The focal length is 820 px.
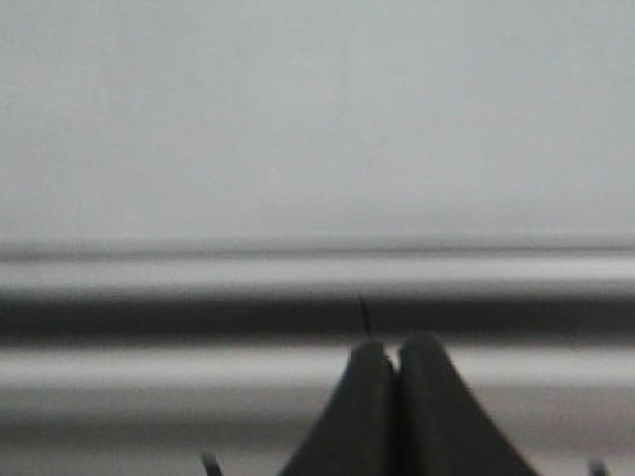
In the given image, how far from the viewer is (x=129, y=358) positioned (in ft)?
1.105

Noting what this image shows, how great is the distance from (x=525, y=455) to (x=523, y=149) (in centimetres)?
14.4

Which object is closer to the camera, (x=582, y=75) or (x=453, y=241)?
(x=582, y=75)

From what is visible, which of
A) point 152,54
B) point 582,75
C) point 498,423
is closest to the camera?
point 582,75

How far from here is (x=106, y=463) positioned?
14.90 inches

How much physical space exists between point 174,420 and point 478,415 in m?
0.283

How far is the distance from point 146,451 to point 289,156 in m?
0.169

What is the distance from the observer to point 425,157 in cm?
25.9

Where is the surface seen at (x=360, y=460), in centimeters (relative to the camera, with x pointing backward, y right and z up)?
(-8.3, 0.4, -2.2)

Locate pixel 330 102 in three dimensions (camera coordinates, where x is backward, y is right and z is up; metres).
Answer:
(-0.254, 0.004, 0.042)

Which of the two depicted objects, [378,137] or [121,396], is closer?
[378,137]

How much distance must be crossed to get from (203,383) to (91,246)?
0.226ft

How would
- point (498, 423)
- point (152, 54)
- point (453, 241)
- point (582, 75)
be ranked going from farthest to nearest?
point (498, 423), point (453, 241), point (152, 54), point (582, 75)

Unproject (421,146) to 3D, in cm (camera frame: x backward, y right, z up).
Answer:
(-25.7, 3.3, 2.9)

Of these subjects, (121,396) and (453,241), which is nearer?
(453,241)

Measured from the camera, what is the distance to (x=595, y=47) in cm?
22.8

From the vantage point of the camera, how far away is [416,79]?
0.244 meters

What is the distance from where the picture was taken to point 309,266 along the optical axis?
0.950 feet

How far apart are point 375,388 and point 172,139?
18.8cm

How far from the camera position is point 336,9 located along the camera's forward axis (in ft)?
0.773

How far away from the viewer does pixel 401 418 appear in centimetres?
9.4

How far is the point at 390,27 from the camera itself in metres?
0.236

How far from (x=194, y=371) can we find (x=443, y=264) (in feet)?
0.362
